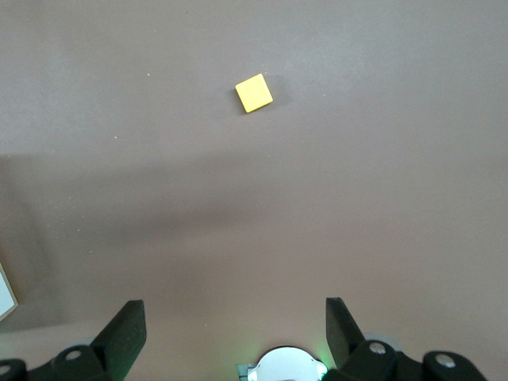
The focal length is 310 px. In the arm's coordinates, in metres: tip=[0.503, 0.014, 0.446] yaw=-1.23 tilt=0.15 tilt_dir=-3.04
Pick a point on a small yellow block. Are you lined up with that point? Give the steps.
Small yellow block: pixel (252, 90)
Going straight down, the gripper lands at: (256, 162)
Offset right in the image ≈ -0.003 m
Offset up in the image ≈ 0.132 m
Image right, in the arm's axes = (cos(yaw), sin(yaw)) = (cos(-1.23), sin(-1.23)) = (0.334, -0.942)
Image up, in the arm's axes = (-sin(yaw), cos(yaw)) = (0.942, 0.334)
Move = offset right × image right + offset up × image up = -0.003 × (0.334, -0.942) + 0.132 × (0.942, 0.334) = (0.123, 0.047) m
New position = tip + move = (0.503, 0.014) + (0.123, 0.047) = (0.626, 0.061) m
Length of the move = √(0.123² + 0.047²) = 0.132 m
Lined up (within 0.02 m)? 0.132 ≥ 0.02, so no
